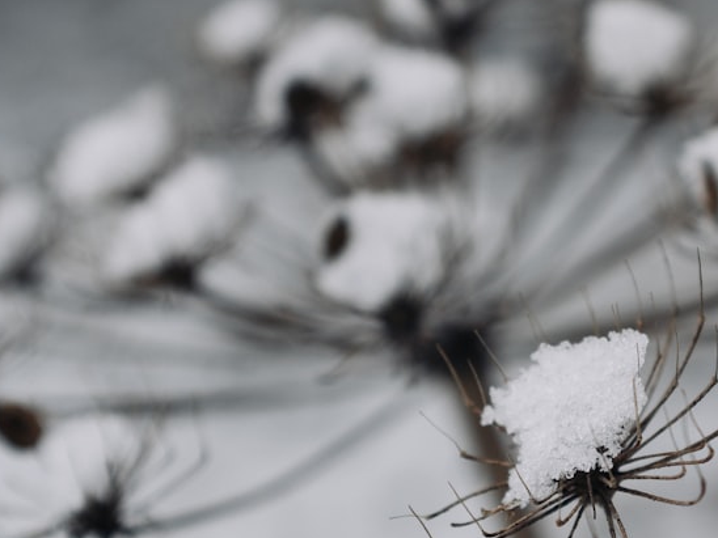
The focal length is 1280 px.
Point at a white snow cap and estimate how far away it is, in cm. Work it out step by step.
Pixel: (569, 410)
Edges: (502, 503), (640, 331)
Apparent size = √((640 - 502)² + (503 - 331)²) = 221 px
Actual size ≈ 1.6 cm
Distance from the camera = focal length · actual size / apparent size = 1280 · 1.6 / 221 = 9.3 cm
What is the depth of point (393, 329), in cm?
12.8
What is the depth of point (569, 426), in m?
0.093
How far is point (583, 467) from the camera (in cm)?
9.3
